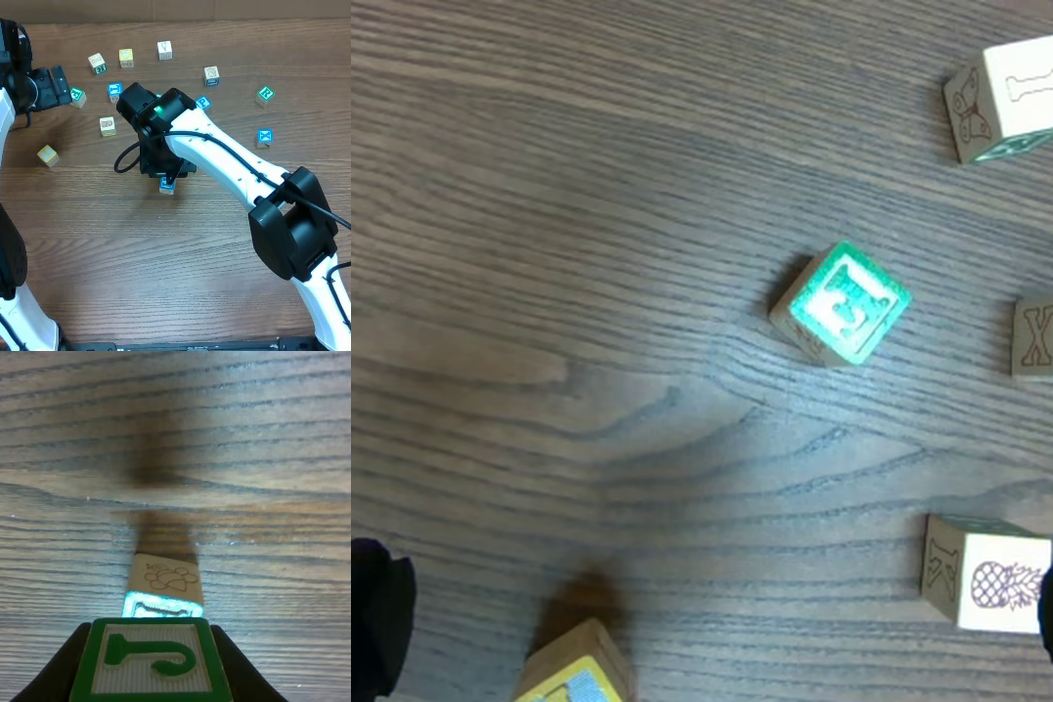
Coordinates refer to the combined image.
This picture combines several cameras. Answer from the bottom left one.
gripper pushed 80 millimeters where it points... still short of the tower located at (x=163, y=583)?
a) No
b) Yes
a
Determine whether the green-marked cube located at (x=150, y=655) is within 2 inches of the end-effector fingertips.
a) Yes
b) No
a
